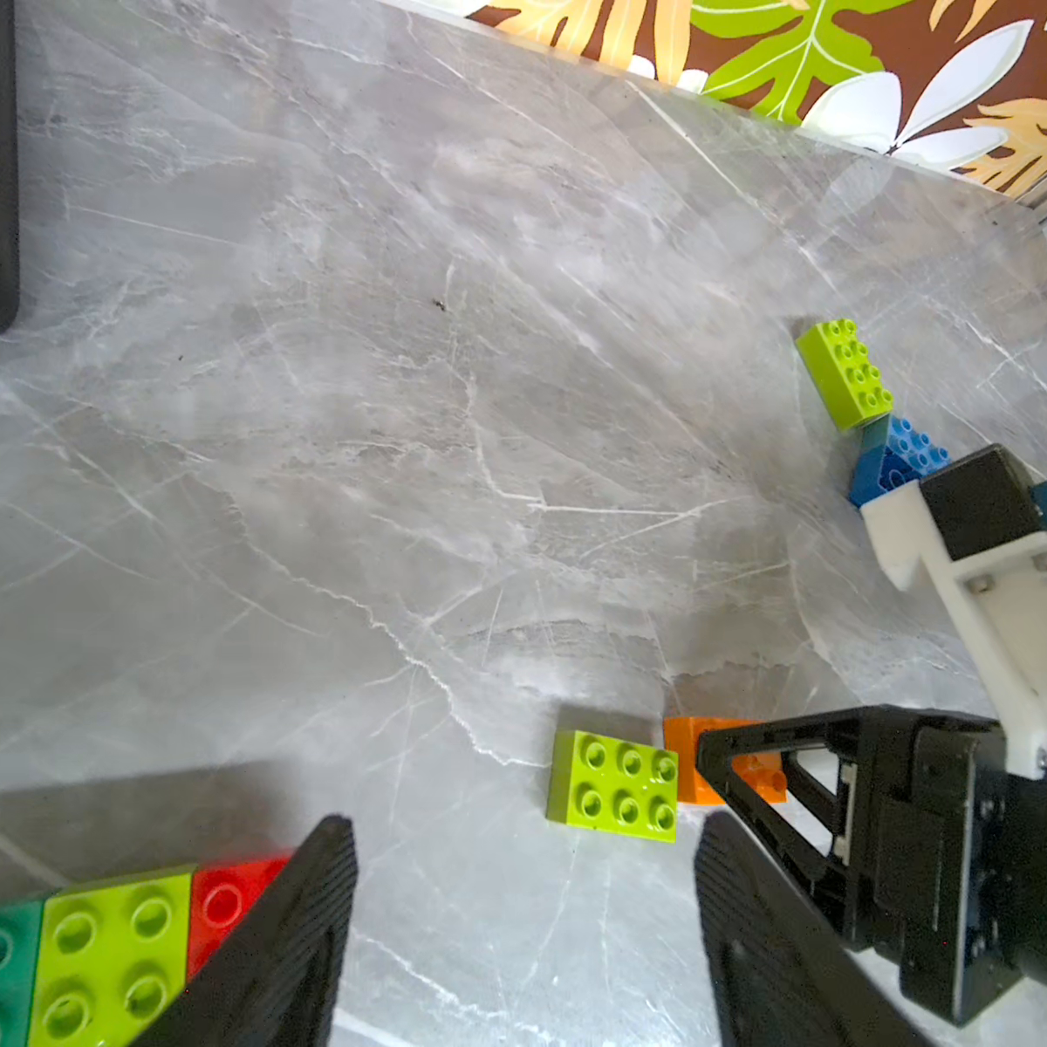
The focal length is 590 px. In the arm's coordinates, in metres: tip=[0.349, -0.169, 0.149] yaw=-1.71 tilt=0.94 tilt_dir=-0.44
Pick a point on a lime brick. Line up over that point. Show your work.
Lime brick: at (613, 779)
Spot straight below the gripper: (384, 817)
Error right in the image ≈ 0.083 m
Error up in the image ≈ 0.013 m
Image right, in the arm's axes = (cos(yaw), sin(yaw)) = (cos(-1.71), sin(-1.71)) = (-0.139, -0.990)
Image up, in the arm's axes = (-sin(yaw), cos(yaw)) = (0.990, -0.139)
Move = error right × image right + error up × image up = 0.083 × (-0.139, -0.990) + 0.013 × (0.990, -0.139) = (0.001, -0.084) m
Target = tip + move = (0.349, -0.169) + (0.001, -0.084) = (0.350, -0.253) m
Length of the move = √(0.001² + (-0.084)²) = 0.084 m
Already lined up (within 0.02 m)? 0.084 ≥ 0.02, so no
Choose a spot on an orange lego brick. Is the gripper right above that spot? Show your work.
Orange lego brick: at (695, 790)
Spot straight below the gripper: (384, 817)
Error right in the image ≈ 0.121 m
Error up in the image ≈ 0.009 m
Image right, in the arm's axes = (cos(yaw), sin(yaw)) = (cos(-1.71), sin(-1.71)) = (-0.139, -0.990)
Image up, in the arm's axes = (-sin(yaw), cos(yaw)) = (0.990, -0.139)
Move = error right × image right + error up × image up = 0.121 × (-0.139, -0.990) + 0.009 × (0.990, -0.139) = (-0.008, -0.121) m
Target = tip + move = (0.349, -0.169) + (-0.008, -0.121) = (0.341, -0.290) m
Length of the move = √((-0.008)² + (-0.121)²) = 0.121 m
Lined up (within 0.02 m)? 0.121 ≥ 0.02, so no
